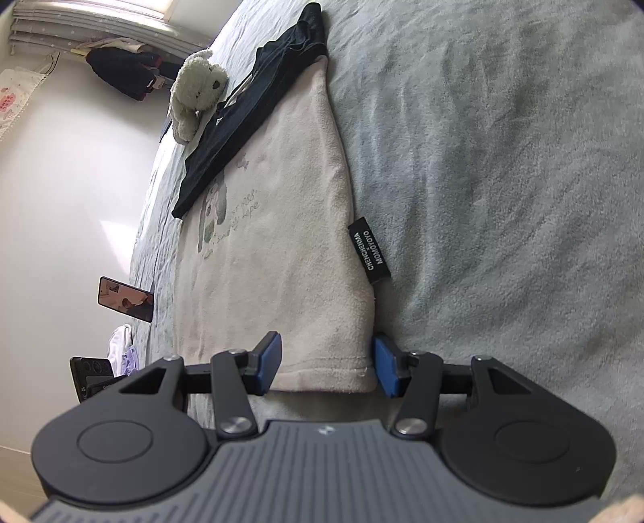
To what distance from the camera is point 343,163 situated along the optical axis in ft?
0.607

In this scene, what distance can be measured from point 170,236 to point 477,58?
626 millimetres

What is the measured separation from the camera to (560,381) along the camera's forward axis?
0.077m

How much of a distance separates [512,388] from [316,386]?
11.6 centimetres

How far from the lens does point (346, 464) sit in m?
0.046

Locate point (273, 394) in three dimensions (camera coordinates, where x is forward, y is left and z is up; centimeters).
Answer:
(20.4, 3.7, -9.3)

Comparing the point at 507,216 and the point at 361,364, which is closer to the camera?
the point at 507,216

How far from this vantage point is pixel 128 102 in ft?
6.338

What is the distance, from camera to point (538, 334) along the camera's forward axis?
8.9 centimetres

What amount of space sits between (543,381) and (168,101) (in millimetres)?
3092

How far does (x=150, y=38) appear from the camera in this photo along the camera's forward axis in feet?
5.368

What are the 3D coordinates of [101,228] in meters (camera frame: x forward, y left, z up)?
(1.654, 1.547, 0.269)

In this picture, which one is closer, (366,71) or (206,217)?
(366,71)

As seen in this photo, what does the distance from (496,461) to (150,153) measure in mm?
2655

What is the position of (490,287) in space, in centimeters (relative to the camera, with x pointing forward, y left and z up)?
(10.8, -6.7, -0.8)

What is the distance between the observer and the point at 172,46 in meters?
1.796

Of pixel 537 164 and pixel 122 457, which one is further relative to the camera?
pixel 537 164

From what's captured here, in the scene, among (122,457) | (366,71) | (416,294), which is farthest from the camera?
(366,71)

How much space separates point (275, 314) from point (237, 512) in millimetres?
183

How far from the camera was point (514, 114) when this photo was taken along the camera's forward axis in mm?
105

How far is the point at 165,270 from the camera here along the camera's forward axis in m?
0.553

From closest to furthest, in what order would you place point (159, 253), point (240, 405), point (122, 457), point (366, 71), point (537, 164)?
1. point (122, 457)
2. point (240, 405)
3. point (537, 164)
4. point (366, 71)
5. point (159, 253)

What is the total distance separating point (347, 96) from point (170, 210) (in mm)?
600
